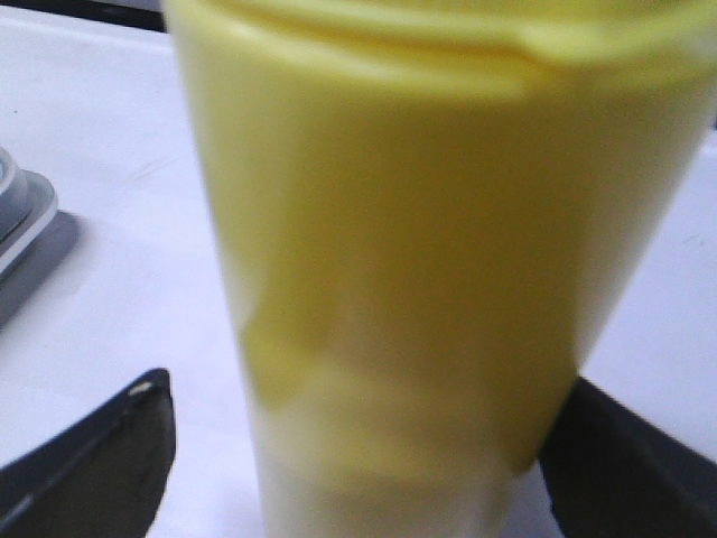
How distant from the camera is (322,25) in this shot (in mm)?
138

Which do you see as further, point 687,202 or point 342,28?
point 687,202

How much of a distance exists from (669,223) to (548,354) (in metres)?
0.161

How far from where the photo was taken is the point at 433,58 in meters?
0.124

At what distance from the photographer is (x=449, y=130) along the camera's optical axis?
0.341 ft

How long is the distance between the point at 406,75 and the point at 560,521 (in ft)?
0.303

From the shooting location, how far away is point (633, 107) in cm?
15.7

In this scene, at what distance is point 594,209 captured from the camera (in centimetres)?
12.8

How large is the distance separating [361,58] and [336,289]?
51 mm

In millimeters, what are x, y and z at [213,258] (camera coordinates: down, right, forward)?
(1, -58, 226)

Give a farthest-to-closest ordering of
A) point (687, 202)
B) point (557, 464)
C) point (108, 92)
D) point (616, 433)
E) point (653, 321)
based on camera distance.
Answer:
point (108, 92) → point (687, 202) → point (653, 321) → point (557, 464) → point (616, 433)

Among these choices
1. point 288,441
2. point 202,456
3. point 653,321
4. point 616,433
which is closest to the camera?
point 616,433

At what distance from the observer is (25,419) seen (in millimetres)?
177

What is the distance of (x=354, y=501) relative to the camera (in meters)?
0.126

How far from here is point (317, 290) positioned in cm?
11.1

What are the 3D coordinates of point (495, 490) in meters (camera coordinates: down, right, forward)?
(0.059, 0.035, 0.139)

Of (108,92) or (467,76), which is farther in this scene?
(108,92)

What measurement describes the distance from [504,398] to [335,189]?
0.184 feet

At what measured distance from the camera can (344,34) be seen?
133 millimetres

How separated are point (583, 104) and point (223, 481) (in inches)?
5.64

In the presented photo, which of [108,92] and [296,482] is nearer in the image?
[296,482]

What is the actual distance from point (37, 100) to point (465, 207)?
281 mm

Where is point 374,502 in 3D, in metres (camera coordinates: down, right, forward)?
(0.055, 0.004, 0.125)
